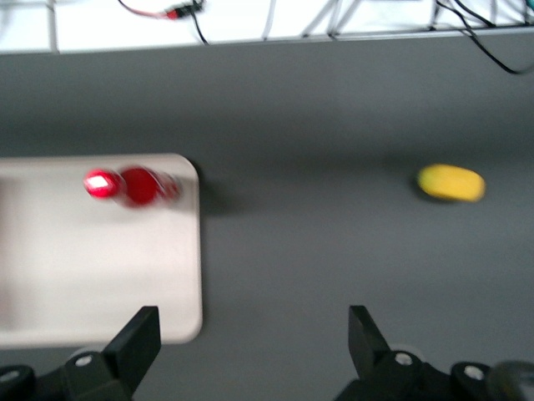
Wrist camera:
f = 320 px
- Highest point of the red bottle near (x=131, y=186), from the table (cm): 18
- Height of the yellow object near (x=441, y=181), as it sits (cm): 5
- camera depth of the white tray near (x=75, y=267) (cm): 47
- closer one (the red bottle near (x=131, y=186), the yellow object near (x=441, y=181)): red bottle
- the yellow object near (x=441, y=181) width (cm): 5
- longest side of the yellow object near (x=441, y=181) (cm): 9
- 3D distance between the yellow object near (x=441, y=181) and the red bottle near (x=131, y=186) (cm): 39
